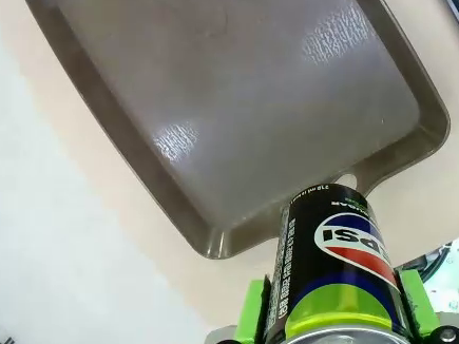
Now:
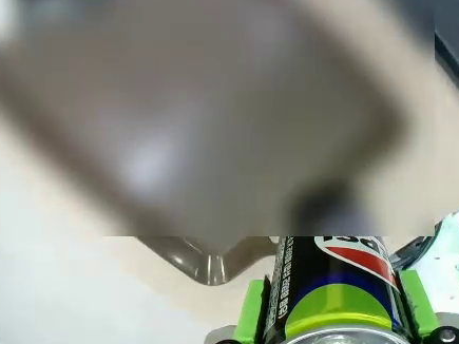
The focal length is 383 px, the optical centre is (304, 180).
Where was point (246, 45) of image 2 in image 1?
[312, 21]
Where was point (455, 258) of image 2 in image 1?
[451, 294]
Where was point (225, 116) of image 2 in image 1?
[273, 85]
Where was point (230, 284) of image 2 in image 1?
[228, 265]
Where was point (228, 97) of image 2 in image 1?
[281, 67]
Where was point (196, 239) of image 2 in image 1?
[208, 208]
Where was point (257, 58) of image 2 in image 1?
[320, 36]
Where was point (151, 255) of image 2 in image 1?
[155, 217]
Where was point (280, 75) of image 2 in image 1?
[336, 57]
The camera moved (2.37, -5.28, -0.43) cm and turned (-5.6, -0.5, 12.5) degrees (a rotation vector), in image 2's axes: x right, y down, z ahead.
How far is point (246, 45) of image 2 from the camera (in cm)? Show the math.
In image 1: (312, 21)
Lens distortion: too large to triangulate
Depth ≈ 29.7 cm
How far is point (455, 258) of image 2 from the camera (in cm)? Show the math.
In image 1: (451, 294)
Lens distortion: too large to triangulate
Depth ≈ 58.4 cm
